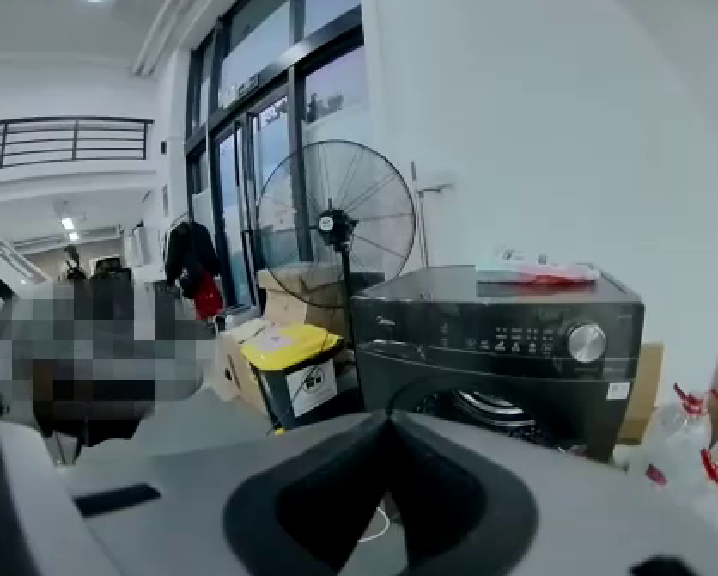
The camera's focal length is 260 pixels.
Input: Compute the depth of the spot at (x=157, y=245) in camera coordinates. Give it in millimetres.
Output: 4113 mm
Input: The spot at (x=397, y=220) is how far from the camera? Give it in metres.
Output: 1.328 m
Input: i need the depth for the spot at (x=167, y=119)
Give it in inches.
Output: 128.7 in
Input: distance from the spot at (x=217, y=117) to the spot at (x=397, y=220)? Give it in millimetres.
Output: 2972 mm
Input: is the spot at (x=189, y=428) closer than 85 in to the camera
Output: yes
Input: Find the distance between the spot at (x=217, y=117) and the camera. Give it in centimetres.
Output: 270.0 cm
